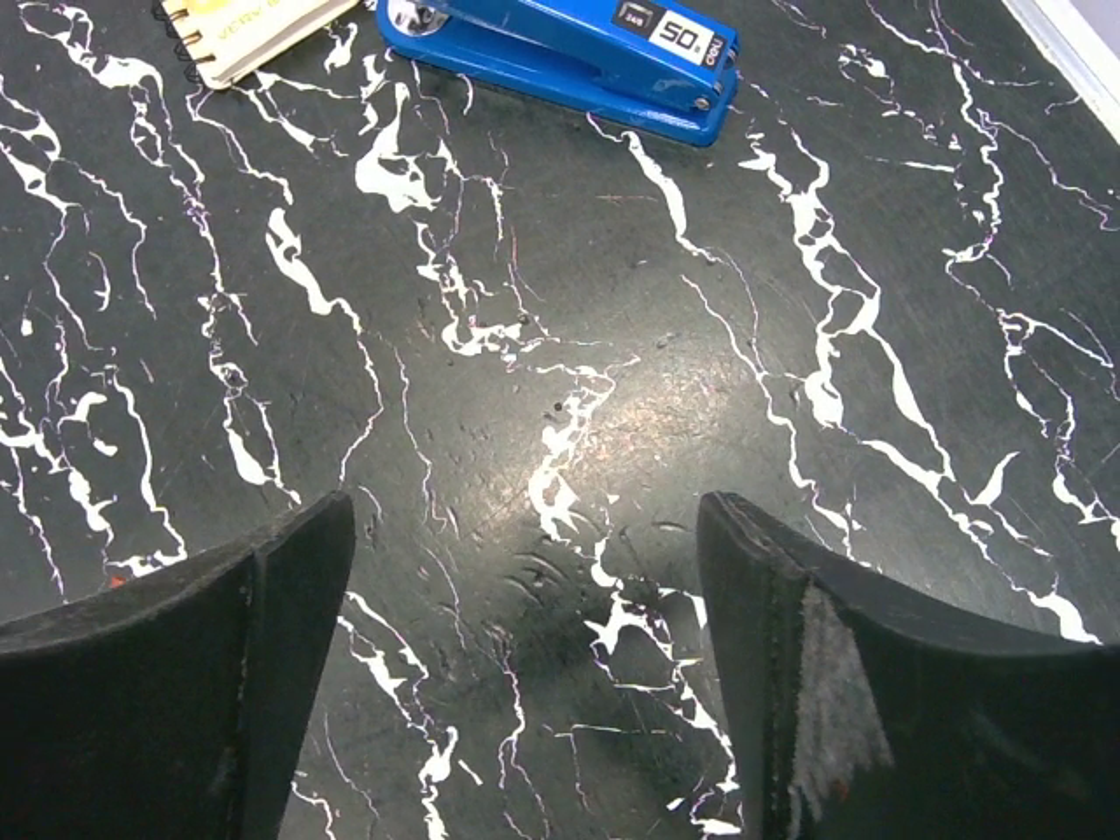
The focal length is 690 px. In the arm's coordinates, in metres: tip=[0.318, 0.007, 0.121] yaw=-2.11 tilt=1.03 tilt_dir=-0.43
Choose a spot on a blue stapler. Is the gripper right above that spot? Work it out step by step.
Blue stapler: at (632, 62)
Spot straight below the gripper: (583, 512)
Gap right in the image ≈ 0.023 m
Gap up in the image ≈ 0.157 m
Image right, in the arm's axes = (cos(yaw), sin(yaw)) = (cos(-2.11), sin(-2.11)) = (-0.513, -0.858)
Image up, in the arm's axes = (-sin(yaw), cos(yaw)) = (0.858, -0.513)
Move = gap right * image right + gap up * image up = 0.023 * (-0.513, -0.858) + 0.157 * (0.858, -0.513) = (0.123, -0.100) m
Goal = tip + move = (0.318, 0.007) + (0.123, -0.100) = (0.441, -0.093) m
Distance to move = sqrt(0.123^2 + (-0.100)^2) = 0.159 m
Lined up (within 0.02 m)? 0.159 >= 0.02, so no
